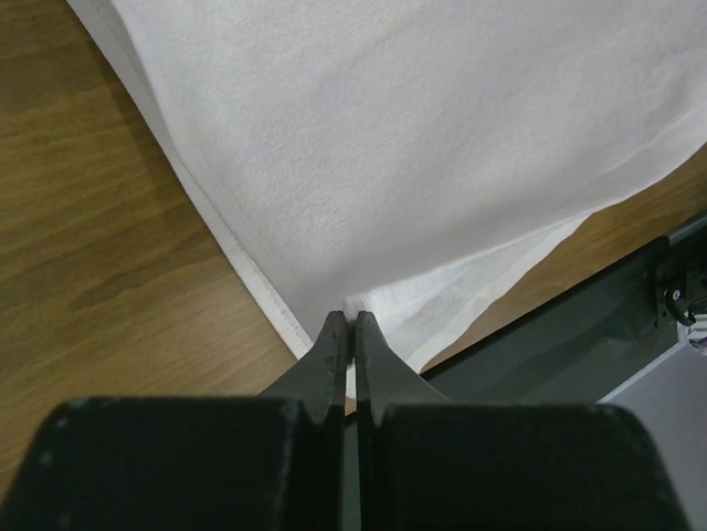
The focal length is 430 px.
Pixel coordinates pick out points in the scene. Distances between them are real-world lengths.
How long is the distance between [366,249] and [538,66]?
0.529 ft

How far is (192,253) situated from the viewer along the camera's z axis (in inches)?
8.55

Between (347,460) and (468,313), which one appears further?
(468,313)

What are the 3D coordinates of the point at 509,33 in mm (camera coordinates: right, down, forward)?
(88, -136, 250)

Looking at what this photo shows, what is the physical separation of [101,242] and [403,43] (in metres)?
0.179

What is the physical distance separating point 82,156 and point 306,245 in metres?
0.107

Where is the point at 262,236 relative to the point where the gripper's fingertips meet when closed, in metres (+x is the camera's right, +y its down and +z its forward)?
(-0.044, -0.032, 0.052)

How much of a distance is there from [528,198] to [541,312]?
0.110m

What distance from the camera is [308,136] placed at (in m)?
0.206

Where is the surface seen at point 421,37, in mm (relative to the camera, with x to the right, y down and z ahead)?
(33, -120, 224)

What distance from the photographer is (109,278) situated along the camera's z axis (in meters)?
0.203

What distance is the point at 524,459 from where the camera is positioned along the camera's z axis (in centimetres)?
3.0

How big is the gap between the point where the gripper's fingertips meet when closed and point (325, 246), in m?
0.068

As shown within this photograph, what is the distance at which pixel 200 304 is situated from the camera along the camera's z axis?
224 mm

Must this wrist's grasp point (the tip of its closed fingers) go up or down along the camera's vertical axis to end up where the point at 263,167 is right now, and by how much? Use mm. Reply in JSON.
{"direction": "up", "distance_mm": 63}

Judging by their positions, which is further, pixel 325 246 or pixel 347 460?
pixel 325 246

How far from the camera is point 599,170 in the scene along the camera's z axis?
29.9 cm

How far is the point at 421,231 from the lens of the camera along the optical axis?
0.239 m

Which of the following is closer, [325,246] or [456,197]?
[325,246]

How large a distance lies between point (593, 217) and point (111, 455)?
0.376 meters

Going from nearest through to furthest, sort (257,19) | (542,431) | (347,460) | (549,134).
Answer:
(542,431) < (347,460) < (257,19) < (549,134)

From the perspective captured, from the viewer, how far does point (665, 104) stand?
32.0cm

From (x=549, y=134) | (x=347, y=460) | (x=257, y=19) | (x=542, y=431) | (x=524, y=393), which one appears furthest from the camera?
(x=524, y=393)

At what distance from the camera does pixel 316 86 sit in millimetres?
205

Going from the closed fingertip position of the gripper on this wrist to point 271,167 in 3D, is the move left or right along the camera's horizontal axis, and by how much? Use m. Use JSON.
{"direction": "left", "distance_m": 0.039}

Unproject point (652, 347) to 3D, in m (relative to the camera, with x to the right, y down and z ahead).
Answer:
(0.283, 0.079, 0.412)

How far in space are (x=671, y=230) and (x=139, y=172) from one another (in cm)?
43.2
